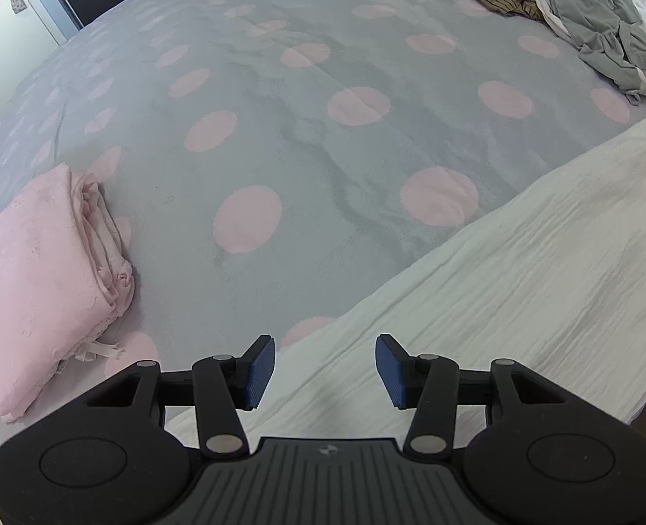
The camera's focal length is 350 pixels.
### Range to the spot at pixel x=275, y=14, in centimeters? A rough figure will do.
The depth is 49 cm.

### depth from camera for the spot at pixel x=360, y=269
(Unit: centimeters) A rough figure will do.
The camera is 27 cm from the spot at pixel x=360, y=269.

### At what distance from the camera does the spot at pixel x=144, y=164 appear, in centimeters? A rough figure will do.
The spot at pixel x=144, y=164 sits about 37 cm away.

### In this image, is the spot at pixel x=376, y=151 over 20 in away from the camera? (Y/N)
N

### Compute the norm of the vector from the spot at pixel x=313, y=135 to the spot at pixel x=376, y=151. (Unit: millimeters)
About 68 mm, straight-line.

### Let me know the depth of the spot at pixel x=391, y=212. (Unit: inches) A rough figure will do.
The spot at pixel x=391, y=212 sits about 11 in away.

